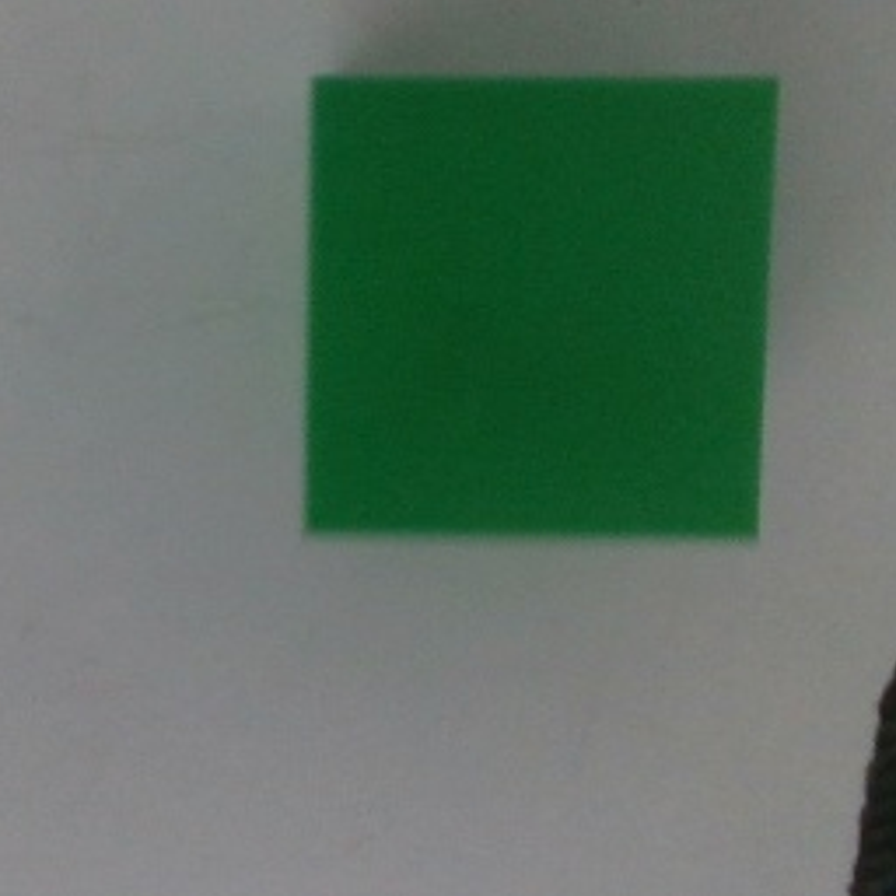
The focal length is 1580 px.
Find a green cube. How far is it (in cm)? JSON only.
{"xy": [537, 208], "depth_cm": 16.3}
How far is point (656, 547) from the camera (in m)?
0.218
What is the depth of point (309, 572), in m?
0.220
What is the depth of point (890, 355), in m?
0.214
